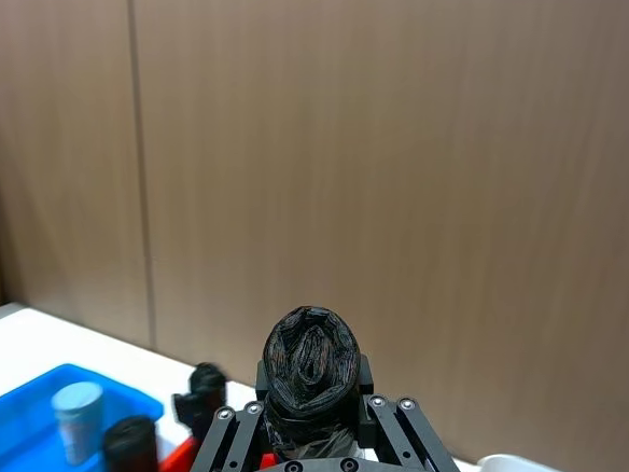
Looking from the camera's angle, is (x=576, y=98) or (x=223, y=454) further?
(x=576, y=98)

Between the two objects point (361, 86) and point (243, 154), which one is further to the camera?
point (243, 154)

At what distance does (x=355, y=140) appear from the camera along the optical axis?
0.478 metres

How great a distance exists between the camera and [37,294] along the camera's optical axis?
2.595 feet

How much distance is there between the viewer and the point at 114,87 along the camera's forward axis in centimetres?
59.2

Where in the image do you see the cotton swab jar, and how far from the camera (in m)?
[75,419], 0.445 m

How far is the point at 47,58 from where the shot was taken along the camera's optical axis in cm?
62.5

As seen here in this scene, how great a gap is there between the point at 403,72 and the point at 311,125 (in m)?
0.116

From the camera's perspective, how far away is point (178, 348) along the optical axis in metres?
0.674

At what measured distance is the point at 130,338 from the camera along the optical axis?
71.5 centimetres

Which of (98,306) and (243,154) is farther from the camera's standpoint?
(98,306)

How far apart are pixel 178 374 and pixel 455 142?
515 mm

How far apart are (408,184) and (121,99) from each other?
421mm

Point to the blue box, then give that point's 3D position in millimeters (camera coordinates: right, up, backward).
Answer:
(3, 448), at (-357, -245, -471)

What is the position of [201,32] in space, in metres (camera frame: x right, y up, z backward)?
(-0.140, 0.252, -0.522)

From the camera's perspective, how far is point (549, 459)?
1.565ft

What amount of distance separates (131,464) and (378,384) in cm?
32.5

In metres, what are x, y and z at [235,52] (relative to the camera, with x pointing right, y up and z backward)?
(-0.096, 0.223, -0.511)

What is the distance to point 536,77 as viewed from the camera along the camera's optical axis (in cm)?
39.3
